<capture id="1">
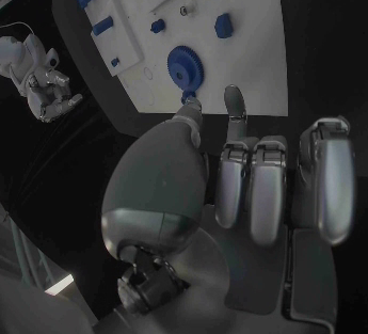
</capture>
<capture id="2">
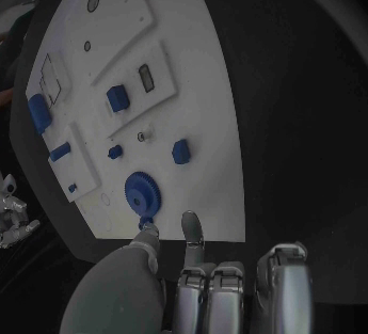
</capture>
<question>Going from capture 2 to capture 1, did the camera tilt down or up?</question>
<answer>down</answer>
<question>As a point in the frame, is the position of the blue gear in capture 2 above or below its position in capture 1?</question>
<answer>below</answer>
